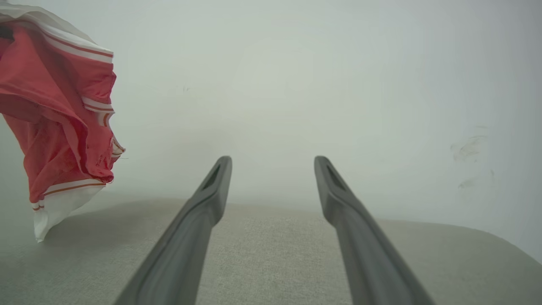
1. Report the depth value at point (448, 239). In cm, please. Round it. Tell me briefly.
The depth of point (448, 239) is 35 centimeters.
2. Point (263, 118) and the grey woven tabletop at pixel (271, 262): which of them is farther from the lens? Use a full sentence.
Of point (263, 118) and the grey woven tabletop at pixel (271, 262), the more distant from the viewpoint is point (263, 118).
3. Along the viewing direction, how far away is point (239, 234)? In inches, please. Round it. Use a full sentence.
From where the picture was taken, point (239, 234) is about 14 inches away.
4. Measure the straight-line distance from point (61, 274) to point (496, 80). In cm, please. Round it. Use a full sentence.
A straight line from point (61, 274) to point (496, 80) would be 89 centimeters long.
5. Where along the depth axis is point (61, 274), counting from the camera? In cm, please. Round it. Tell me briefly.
The z-distance from the camera to point (61, 274) is 27 centimeters.
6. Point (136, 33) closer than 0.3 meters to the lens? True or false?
False
